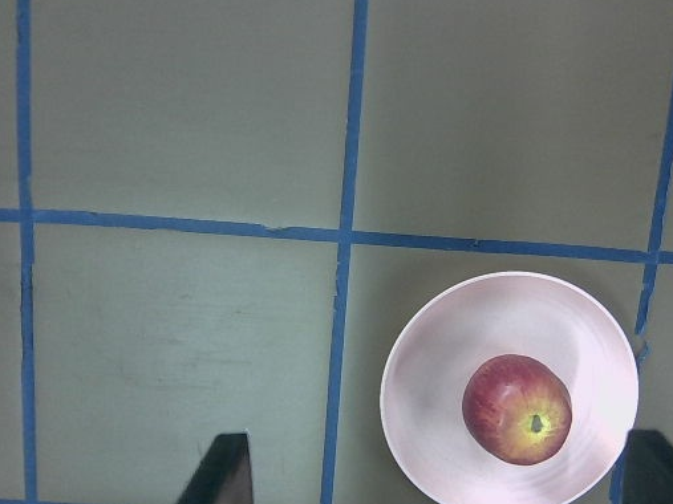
What distance is there between the plate at pixel (420, 407) and the apple at pixel (515, 410)?
[A] 27 millimetres [B] 93 millimetres [C] 50 millimetres
-> [B] 93 millimetres
